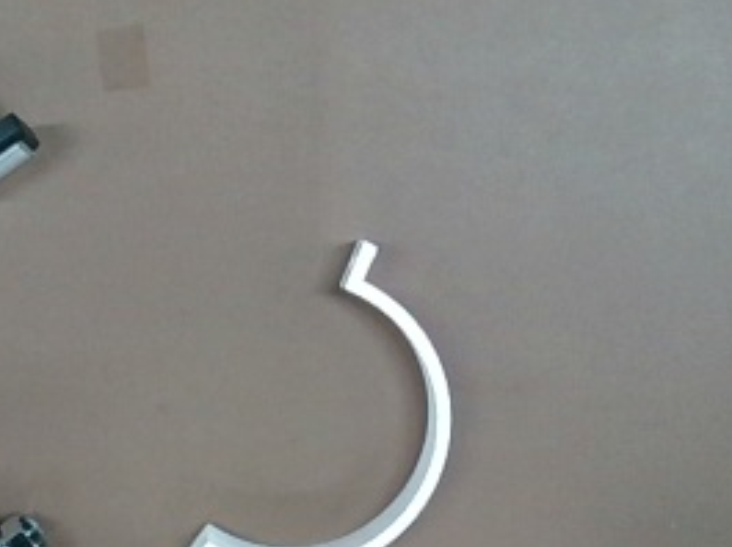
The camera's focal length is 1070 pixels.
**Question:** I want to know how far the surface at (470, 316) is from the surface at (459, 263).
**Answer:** Approx. 27 mm.

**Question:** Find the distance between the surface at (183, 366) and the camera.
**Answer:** Approx. 545 mm.

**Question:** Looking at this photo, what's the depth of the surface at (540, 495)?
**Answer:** Approx. 576 mm.

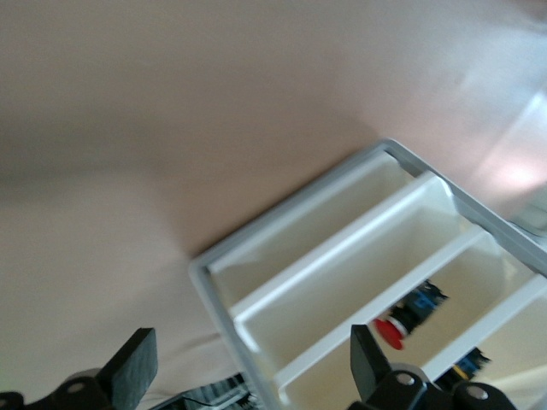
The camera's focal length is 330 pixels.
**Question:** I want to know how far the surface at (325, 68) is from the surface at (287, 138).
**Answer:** Approx. 70 mm.

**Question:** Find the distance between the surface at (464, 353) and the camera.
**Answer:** Approx. 278 mm.

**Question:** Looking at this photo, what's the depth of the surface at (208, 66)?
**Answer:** Approx. 227 mm.

